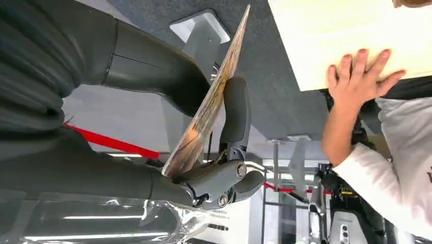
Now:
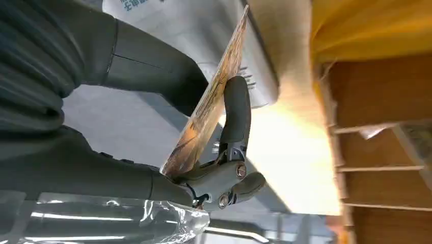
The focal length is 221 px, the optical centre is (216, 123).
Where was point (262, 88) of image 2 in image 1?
out of view
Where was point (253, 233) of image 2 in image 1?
[252, 161]
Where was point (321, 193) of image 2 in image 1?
[334, 47]
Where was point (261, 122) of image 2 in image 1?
out of view
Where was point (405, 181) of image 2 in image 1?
out of view
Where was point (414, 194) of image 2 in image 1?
out of view
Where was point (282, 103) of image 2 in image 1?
out of view
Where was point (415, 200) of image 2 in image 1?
out of view
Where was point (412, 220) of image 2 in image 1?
out of view
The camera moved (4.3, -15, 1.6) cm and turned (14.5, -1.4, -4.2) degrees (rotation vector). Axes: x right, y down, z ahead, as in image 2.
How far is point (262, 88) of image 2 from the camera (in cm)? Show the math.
Match in image 1: out of view, so can't triangulate
Depth ≈ 16.2 cm
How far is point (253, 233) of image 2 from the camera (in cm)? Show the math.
Match in image 1: (252, 161)
Lens distortion: small
Corrected for the turn = (252, 161) rotated by (-14.5, 1.4, 4.2) degrees = (255, 226)
Shift in y = 226 − 233 = -7 px, too small to triangulate
Depth ≈ 488.3 cm
